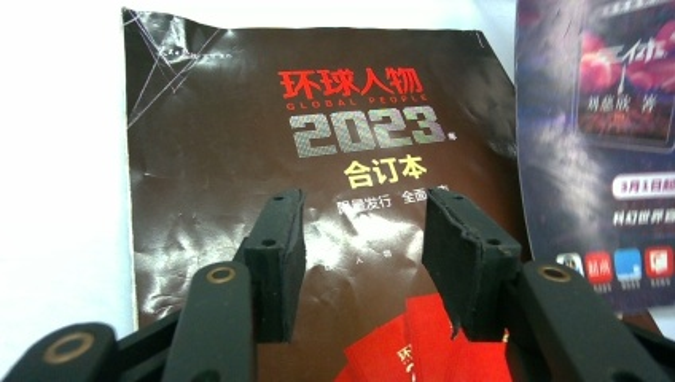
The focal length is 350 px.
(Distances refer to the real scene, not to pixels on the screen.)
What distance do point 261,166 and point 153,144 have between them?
0.140ft

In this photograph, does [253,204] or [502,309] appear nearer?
[502,309]

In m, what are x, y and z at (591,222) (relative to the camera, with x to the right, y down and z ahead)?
(0.109, 0.013, 0.147)

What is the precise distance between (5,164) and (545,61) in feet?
0.736

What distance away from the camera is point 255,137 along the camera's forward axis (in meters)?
0.149

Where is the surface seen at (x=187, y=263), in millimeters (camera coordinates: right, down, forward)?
(-53, 26, 121)

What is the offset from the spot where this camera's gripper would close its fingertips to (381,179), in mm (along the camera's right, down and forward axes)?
(10, -13, 41)

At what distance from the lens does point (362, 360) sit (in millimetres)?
122

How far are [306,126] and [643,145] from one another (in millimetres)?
139

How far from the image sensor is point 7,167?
123 millimetres

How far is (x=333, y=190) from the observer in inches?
5.79

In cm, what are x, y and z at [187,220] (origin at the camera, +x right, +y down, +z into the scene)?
(-5.6, 1.1, 12.7)

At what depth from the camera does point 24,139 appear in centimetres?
12.9

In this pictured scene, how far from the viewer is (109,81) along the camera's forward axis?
5.66 inches

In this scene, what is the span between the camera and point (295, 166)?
14.8 cm

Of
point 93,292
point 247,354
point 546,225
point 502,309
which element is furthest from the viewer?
point 546,225

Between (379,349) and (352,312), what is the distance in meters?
0.016

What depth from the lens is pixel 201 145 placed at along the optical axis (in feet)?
0.462

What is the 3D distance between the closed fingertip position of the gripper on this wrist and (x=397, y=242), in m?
0.037

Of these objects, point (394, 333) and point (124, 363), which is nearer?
point (124, 363)

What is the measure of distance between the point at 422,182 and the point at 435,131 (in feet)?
0.106

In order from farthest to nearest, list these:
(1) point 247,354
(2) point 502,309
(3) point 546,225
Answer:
(3) point 546,225
(2) point 502,309
(1) point 247,354

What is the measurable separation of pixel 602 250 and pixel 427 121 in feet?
0.313

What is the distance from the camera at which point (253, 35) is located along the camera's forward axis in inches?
6.81

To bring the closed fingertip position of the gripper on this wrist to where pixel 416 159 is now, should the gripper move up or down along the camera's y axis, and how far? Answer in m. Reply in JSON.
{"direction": "up", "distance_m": 0.022}

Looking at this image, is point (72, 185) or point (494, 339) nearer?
point (494, 339)

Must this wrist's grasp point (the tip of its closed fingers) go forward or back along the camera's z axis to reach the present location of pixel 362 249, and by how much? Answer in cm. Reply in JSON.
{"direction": "forward", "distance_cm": 2.6}
